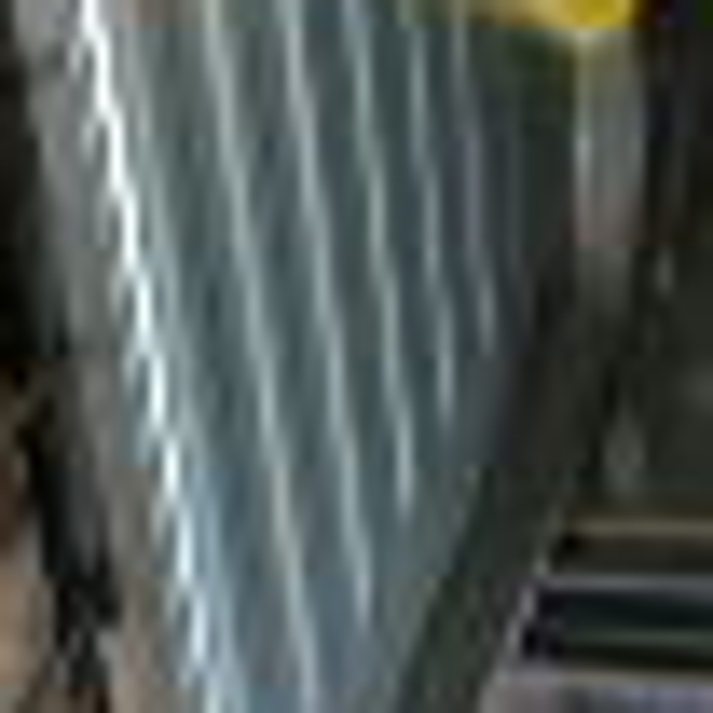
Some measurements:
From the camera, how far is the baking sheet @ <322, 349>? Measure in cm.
It's roughly 25.5 cm from the lens.

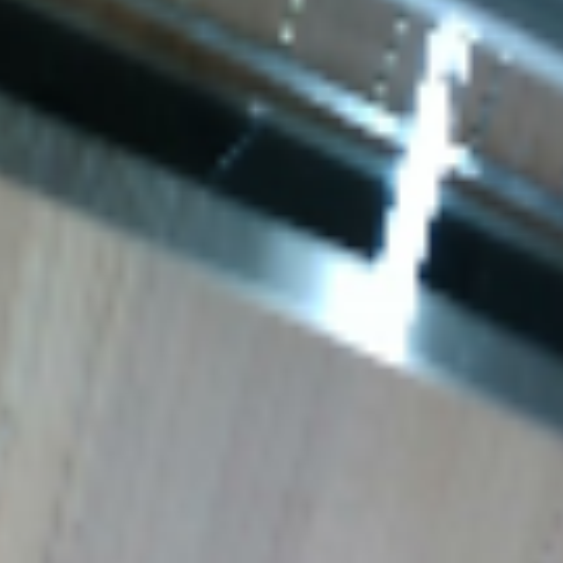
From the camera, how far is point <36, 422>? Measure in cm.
It's roughly 35.3 cm from the lens.

